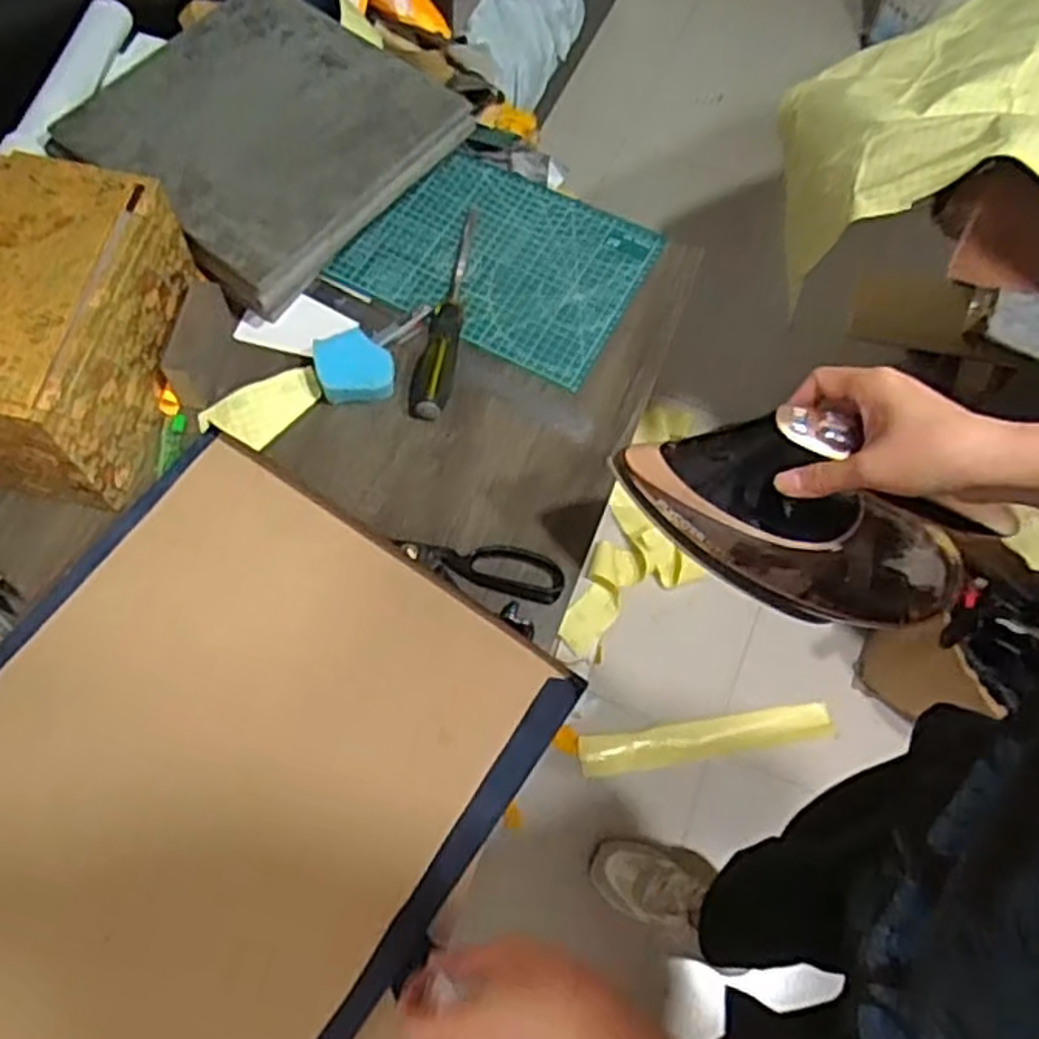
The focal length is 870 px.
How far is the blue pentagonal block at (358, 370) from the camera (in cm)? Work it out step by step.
Edges: (312, 365), (395, 365)
Physical size across the line of sight: about 7.6 cm
Apparent size = 395 - 312 = 83 px
Distance = focal length * physical size / apparent size = 870 * 7.6 / 83 = 79.7 cm
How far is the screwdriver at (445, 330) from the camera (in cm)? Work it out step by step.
Edges: (473, 215), (422, 420)
Physical size across the line of sight: about 20.3 cm
Apparent size = sqrt((473 - 422)^2 + (420 - 215)^2) = 211 px
Distance = focal length * physical size / apparent size = 870 * 20.3 / 211 = 83.7 cm
